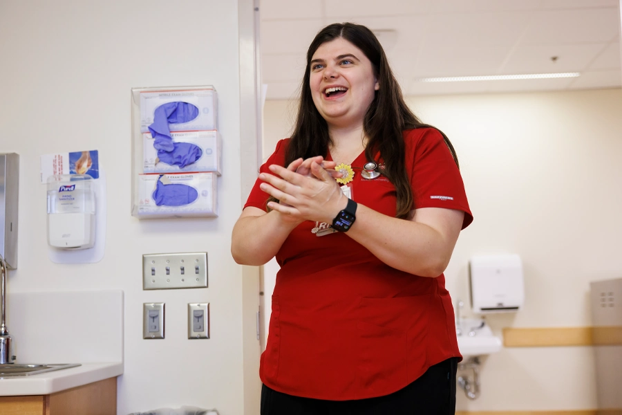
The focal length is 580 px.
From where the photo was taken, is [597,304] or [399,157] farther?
[597,304]

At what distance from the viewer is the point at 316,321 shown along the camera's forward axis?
124 cm

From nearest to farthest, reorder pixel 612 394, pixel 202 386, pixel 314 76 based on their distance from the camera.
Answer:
pixel 314 76
pixel 202 386
pixel 612 394

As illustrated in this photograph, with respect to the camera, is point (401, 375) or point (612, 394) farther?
point (612, 394)

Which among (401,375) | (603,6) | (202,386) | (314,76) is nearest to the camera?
(401,375)

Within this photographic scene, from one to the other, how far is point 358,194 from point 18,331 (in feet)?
4.45

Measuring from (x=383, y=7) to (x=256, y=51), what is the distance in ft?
4.88

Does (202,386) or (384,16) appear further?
(384,16)

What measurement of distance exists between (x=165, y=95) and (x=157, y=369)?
92 centimetres

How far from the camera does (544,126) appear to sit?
4.82 metres

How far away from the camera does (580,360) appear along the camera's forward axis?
182 inches

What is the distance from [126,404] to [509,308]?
3.27m

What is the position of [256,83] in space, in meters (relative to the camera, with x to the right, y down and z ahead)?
(-0.19, -0.44, 2.05)

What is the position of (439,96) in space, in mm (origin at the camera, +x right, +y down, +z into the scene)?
(1086, -934, 4902)

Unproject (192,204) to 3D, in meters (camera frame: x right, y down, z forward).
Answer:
(-0.39, -0.01, 1.93)

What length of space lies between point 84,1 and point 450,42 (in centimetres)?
241

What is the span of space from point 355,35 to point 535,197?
3741mm

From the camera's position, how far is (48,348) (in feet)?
6.40

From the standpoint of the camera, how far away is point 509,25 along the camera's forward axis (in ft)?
11.6

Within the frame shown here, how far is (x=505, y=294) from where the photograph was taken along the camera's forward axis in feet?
14.4

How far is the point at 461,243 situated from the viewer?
15.5 feet

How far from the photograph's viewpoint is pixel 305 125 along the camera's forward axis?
1.51 meters

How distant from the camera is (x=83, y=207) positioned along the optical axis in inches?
78.1
